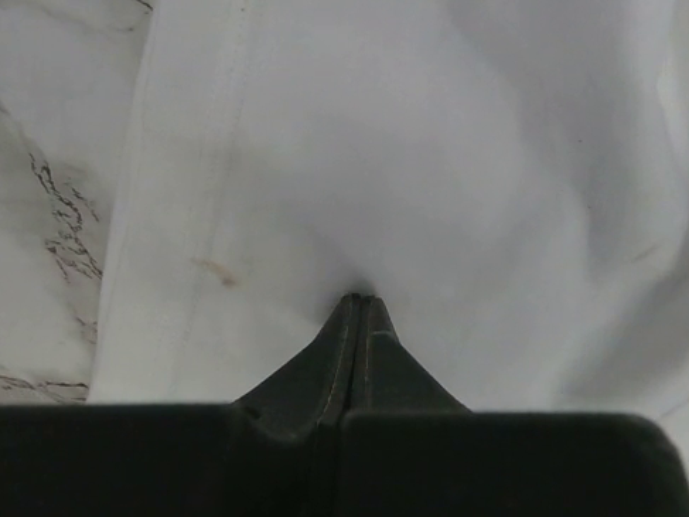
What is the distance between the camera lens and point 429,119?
0.425ft

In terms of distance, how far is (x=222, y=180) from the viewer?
0.464ft

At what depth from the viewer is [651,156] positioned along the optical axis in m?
0.126

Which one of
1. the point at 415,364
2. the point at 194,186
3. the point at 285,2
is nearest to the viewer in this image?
the point at 415,364

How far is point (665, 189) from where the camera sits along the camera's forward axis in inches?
5.10

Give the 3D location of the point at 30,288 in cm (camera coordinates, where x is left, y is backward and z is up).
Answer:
(8.8, -16.1, -0.8)

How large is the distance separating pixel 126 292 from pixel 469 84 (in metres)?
0.107

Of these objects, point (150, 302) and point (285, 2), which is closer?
point (285, 2)

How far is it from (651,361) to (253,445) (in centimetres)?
14.4

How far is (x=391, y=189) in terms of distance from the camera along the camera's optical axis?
13.8 cm

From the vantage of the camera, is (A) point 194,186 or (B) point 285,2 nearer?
(B) point 285,2

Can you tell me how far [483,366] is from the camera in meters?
0.157

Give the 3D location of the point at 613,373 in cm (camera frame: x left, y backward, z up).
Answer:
(-7.7, -15.4, -3.3)

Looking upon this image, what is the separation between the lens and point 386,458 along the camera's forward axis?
0.032 metres

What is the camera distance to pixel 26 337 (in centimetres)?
16.9

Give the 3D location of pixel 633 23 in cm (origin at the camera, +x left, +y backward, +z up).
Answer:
(-6.3, -11.4, 5.1)

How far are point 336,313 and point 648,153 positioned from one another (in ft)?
0.275

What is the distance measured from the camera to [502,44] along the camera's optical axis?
12.1 cm

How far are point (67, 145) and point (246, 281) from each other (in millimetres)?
56

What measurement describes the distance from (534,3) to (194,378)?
5.33 inches

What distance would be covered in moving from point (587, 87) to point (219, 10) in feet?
0.279

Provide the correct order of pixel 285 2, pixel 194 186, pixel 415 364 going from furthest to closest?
1. pixel 194 186
2. pixel 285 2
3. pixel 415 364

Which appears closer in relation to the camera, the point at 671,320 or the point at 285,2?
the point at 285,2
